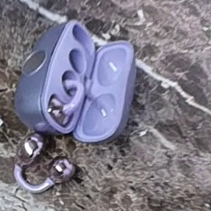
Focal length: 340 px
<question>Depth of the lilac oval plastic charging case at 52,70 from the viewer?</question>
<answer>Its depth is about 0.158 m.</answer>
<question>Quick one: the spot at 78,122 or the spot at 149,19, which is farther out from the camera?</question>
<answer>It's the spot at 149,19.</answer>
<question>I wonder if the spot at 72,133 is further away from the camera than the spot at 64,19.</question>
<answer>Nope</answer>
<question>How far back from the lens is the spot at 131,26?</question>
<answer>About 0.224 m.</answer>
